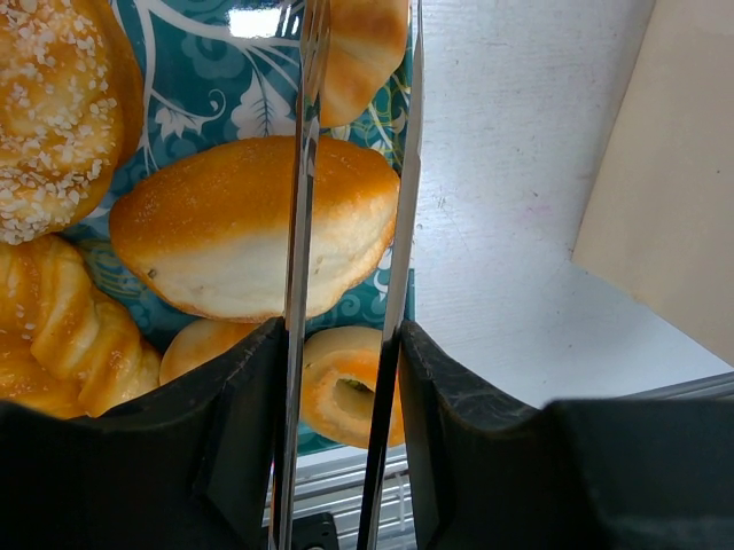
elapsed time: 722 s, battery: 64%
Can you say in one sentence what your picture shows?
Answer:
It shows several golden-brown breads on a teal floral-patterned surface, seen past two long metal gripper fingers, with a pale surface and a beige object to the right.
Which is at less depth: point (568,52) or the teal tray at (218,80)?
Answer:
The teal tray at (218,80).
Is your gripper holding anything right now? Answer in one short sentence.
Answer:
No, I don't appear to be holding anything; my two thin metal fingers are open above the items below.
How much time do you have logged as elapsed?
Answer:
722 seconds
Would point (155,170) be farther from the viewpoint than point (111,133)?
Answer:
Yes.
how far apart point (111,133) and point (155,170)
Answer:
3.0 in.
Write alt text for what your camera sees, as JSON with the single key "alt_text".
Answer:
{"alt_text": "Two thin metal gripper fingers above assorted golden bread rolls on a teal floral surface"}
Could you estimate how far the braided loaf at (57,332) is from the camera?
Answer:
8.6 in.
